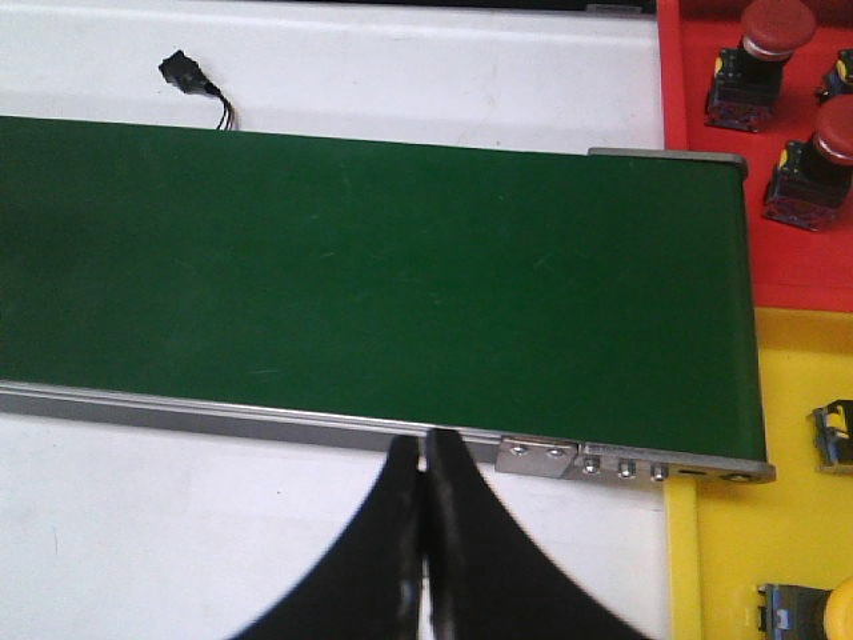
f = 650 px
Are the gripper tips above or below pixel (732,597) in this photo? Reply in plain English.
The gripper tips appear above pixel (732,597) in the photo.
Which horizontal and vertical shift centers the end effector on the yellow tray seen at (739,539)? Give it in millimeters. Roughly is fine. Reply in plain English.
150 millimetres right and 149 millimetres down, then it's aligned.
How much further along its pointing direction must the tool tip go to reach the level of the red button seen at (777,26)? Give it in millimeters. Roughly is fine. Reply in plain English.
Roughly 291 millimetres.
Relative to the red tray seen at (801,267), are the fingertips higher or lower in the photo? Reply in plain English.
In the photo, the fingertips appear lower than the red tray seen at (801,267).
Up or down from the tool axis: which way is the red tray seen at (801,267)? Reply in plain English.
For pointing at the red tray seen at (801,267), the required vertical shift in the gripper's frame is down.
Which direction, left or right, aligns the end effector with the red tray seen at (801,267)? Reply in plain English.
Easy: right.
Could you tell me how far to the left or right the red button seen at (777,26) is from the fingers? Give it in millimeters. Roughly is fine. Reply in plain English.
Approximately 187 millimetres right.
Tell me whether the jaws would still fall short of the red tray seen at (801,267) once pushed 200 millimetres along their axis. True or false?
true
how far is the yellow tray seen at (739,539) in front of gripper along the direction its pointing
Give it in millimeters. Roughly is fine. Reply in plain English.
Close to 165 millimetres.
